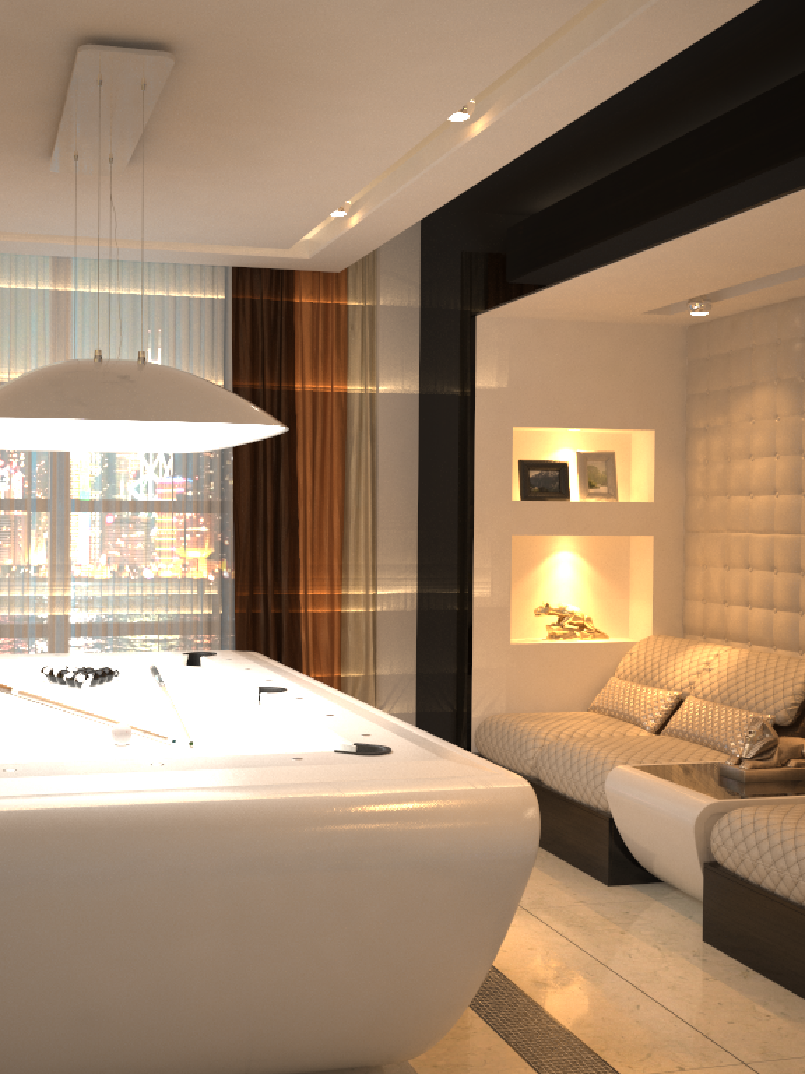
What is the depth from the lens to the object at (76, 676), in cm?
443.0
